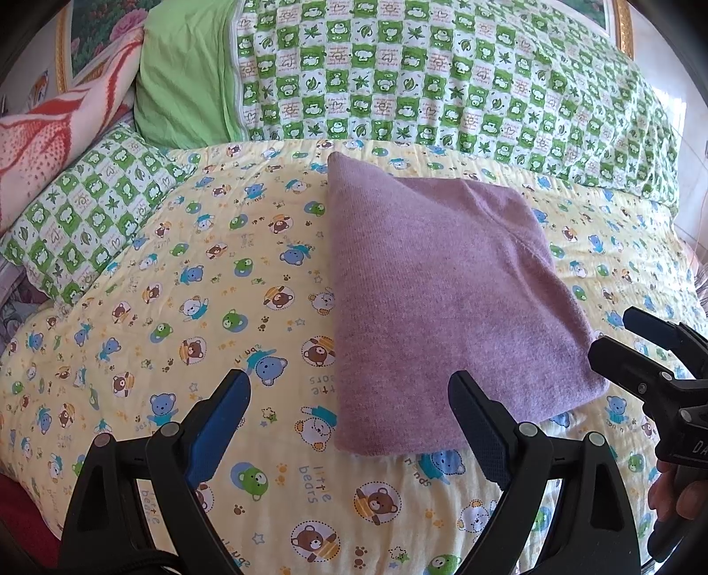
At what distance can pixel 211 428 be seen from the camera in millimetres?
74

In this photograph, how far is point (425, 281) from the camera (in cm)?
19.0

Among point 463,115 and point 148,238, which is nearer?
point 148,238

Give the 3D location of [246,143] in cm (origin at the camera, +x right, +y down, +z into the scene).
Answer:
(-18.6, -28.3, 41.9)

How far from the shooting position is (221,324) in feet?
0.816

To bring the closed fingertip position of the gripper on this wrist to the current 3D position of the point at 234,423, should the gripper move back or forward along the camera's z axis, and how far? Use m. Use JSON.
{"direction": "back", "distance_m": 0.037}

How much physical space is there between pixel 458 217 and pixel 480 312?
0.110 m

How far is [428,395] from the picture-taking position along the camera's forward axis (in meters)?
0.166

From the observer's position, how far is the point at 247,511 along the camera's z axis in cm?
13.7

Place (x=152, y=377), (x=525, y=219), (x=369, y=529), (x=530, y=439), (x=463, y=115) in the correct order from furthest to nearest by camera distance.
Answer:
1. (x=463, y=115)
2. (x=525, y=219)
3. (x=152, y=377)
4. (x=369, y=529)
5. (x=530, y=439)

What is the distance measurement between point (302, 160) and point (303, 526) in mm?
463

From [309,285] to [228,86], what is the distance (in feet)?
1.370

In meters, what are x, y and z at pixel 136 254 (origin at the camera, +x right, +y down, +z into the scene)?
(-0.315, -0.065, 0.314)

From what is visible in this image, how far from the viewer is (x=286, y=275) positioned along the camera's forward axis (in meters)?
0.289

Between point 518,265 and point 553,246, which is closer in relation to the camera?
point 518,265

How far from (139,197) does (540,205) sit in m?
0.669

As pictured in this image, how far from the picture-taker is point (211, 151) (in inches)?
16.56

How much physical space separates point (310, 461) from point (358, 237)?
174mm

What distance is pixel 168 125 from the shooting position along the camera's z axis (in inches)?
15.44

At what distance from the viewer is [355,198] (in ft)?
0.798

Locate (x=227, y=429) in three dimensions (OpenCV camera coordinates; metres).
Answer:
(-0.045, 0.048, 0.086)

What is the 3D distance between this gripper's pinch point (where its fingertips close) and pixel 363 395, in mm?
40

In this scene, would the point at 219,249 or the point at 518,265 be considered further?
the point at 219,249

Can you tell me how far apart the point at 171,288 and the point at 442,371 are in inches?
11.85

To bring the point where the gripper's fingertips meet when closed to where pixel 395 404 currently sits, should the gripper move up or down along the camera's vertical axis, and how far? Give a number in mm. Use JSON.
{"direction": "down", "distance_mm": 32}

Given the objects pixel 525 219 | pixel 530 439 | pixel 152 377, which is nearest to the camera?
pixel 530 439

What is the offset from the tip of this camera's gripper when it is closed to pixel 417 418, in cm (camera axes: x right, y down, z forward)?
(4.3, 4.0, 2.5)
